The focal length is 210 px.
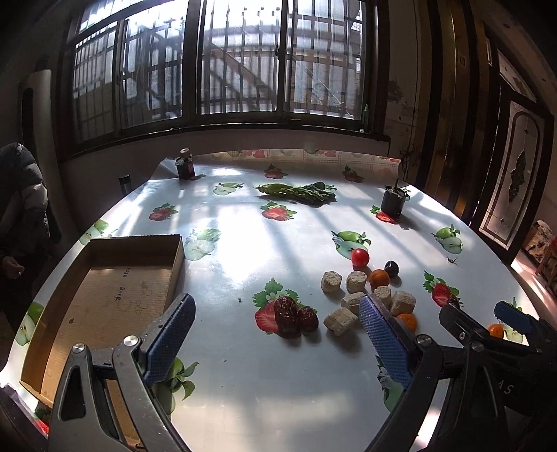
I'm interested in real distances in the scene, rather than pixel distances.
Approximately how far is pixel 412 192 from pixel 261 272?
1.754ft

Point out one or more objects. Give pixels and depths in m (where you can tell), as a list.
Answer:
- empty cardboard box (115,296): 0.224 m
- small dark jar (186,167): 0.596 m
- black cup (392,201): 0.439 m
- dark jacket (21,208)

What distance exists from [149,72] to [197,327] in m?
1.63

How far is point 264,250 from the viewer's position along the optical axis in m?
0.33

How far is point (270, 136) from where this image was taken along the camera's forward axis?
3.820 ft

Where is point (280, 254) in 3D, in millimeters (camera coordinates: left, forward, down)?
(-4, 325, 30)

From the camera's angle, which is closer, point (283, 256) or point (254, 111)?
point (283, 256)

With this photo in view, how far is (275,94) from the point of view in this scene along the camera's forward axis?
1.15m

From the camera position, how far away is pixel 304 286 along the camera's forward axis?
273mm

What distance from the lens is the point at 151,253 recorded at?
0.975ft

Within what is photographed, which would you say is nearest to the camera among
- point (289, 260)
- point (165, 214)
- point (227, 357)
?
point (227, 357)

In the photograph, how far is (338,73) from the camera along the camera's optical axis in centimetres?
105.6

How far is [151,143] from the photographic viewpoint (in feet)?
3.64

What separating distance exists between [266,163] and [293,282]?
0.49m

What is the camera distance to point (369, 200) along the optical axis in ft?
1.69

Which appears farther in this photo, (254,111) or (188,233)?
(254,111)

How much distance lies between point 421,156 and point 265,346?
153.0 cm

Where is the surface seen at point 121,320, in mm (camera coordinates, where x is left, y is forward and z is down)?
(191, 195, 106)
